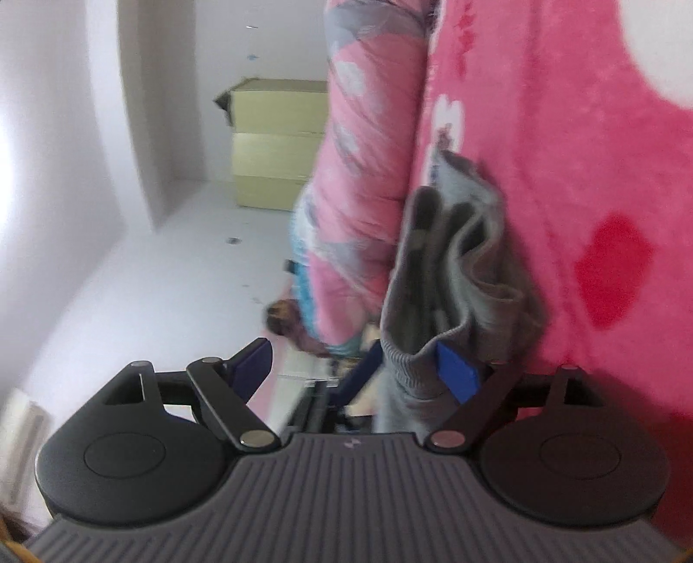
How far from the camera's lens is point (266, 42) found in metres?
2.023

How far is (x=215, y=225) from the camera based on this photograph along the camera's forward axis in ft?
8.525

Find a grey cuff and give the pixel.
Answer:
(416, 368)

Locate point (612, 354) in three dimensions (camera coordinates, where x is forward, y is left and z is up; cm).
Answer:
(9.7, -10.5, -3.3)

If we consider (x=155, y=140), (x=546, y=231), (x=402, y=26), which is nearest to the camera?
(x=546, y=231)

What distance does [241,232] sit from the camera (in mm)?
2565

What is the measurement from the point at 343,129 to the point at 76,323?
7.622 ft

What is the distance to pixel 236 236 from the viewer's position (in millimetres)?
2523

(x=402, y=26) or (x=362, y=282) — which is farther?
(x=362, y=282)

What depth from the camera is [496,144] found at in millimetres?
257

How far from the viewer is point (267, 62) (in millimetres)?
2146

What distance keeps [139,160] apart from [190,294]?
3.945 feet

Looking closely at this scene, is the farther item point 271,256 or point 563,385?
point 271,256

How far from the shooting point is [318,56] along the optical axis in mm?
2105

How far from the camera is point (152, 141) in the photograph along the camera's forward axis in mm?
2348

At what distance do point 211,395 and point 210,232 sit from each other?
2.747m

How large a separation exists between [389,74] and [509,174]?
0.527m

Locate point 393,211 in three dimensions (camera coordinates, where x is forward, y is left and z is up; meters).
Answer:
(0.763, -0.097, 0.145)
